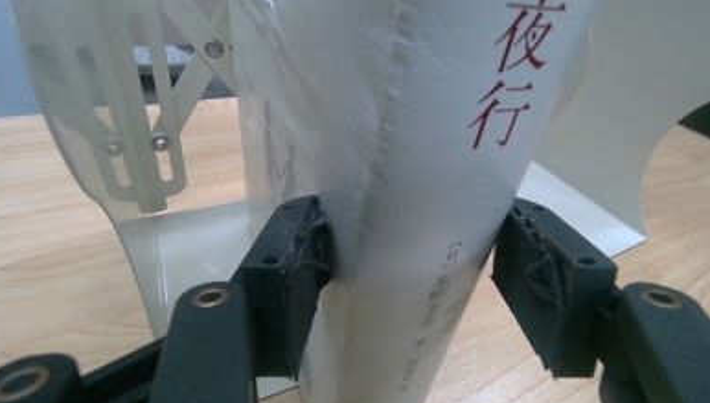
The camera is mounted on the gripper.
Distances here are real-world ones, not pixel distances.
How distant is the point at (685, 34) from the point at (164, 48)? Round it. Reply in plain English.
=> As the crow flies, the point at (164, 48) to the point at (685, 34) is 12 inches.
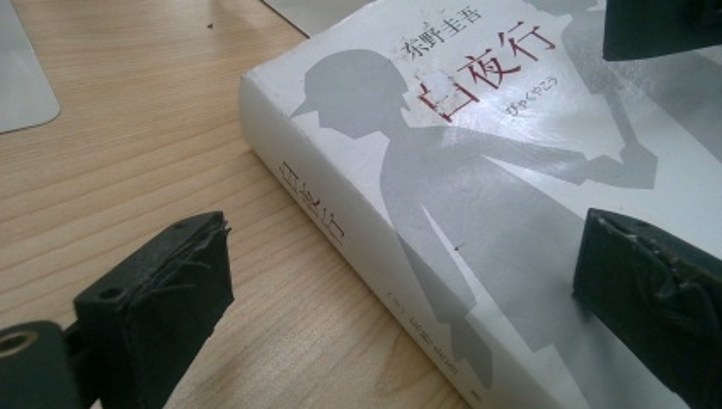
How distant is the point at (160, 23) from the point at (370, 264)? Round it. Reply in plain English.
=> As the crow flies, the point at (370, 264) to the point at (160, 23) is 8 inches.
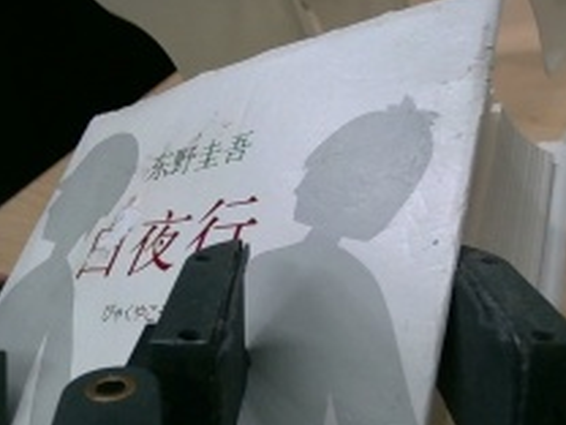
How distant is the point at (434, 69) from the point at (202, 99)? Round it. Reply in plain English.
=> As the crow flies, the point at (202, 99) to the point at (434, 69) is 3 inches.
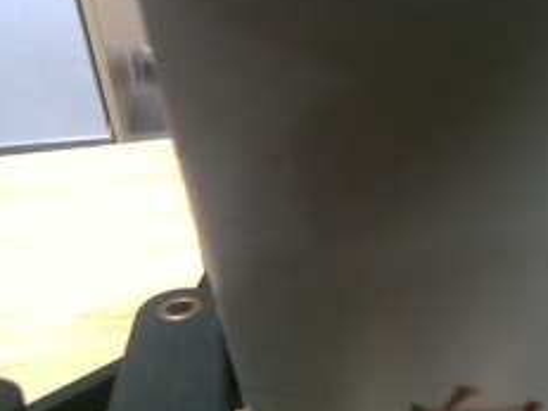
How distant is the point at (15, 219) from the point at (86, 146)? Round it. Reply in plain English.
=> As the crow flies, the point at (86, 146) to the point at (15, 219) is 49 inches.
